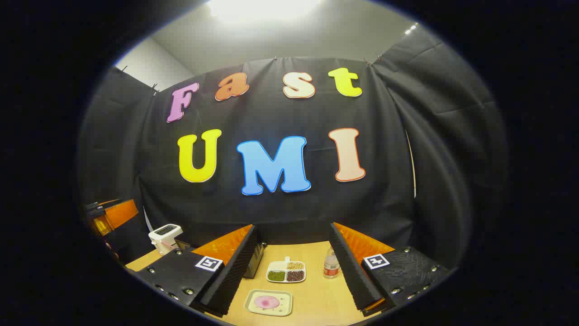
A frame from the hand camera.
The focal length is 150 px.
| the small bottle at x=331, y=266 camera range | 356 mm |
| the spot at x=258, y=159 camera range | 667 mm |
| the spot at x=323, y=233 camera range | 668 mm |
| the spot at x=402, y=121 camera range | 619 mm |
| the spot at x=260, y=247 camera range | 570 mm |
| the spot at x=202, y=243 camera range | 652 mm |
